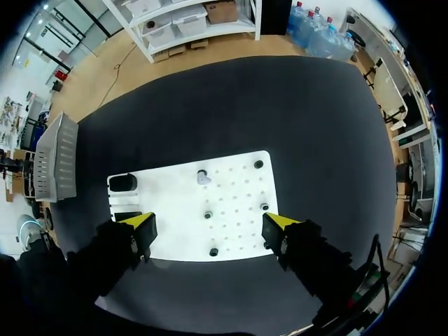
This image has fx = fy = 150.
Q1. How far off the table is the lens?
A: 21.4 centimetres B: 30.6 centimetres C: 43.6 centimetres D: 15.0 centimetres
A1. A

